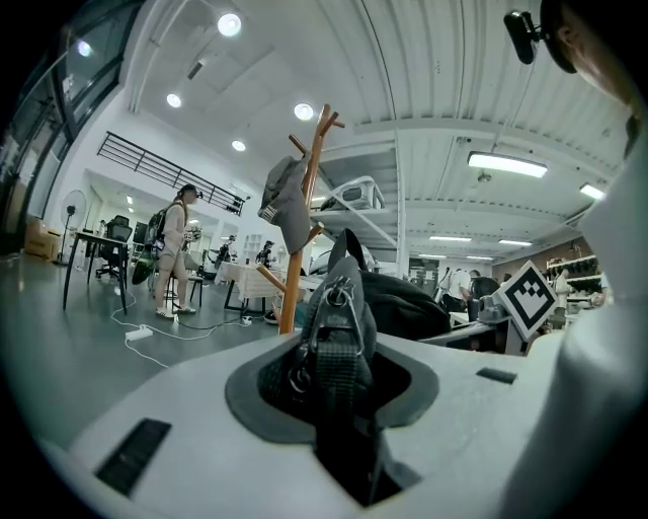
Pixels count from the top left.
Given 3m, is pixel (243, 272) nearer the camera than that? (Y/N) Y
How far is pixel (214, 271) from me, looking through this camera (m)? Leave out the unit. 4.22
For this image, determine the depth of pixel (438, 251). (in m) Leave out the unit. 4.43
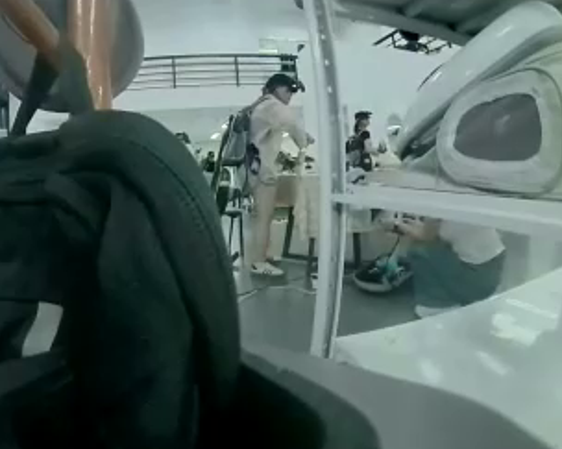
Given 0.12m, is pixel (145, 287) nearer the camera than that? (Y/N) Y
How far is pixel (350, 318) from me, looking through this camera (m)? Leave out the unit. 1.56
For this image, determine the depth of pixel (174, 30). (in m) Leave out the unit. 4.46
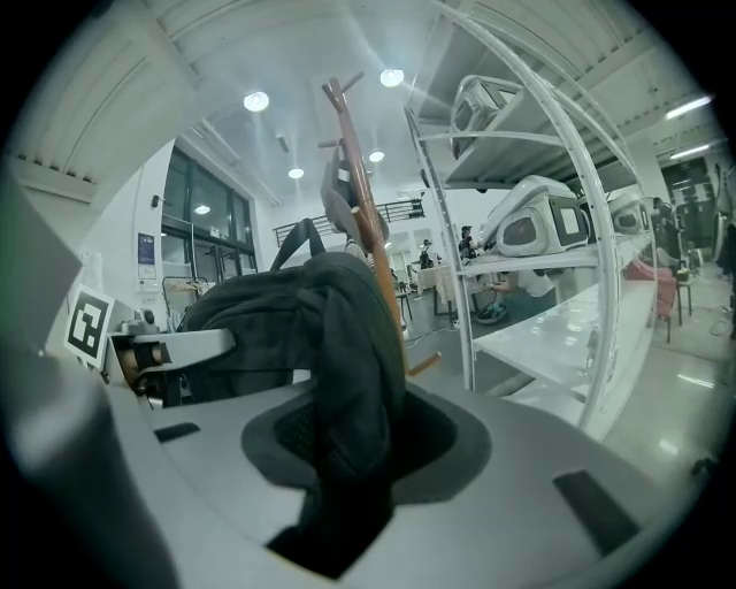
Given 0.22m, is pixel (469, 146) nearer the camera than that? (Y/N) N
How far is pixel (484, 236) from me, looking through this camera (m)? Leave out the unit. 0.59
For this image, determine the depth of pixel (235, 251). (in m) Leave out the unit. 3.99
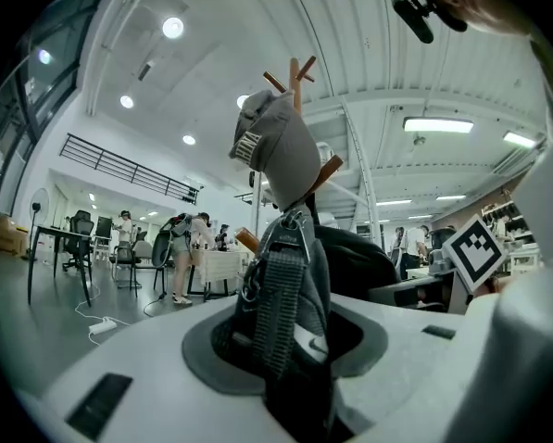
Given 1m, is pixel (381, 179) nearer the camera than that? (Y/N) N
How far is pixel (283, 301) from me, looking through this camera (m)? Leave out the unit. 0.07
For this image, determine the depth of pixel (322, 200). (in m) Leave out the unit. 1.00
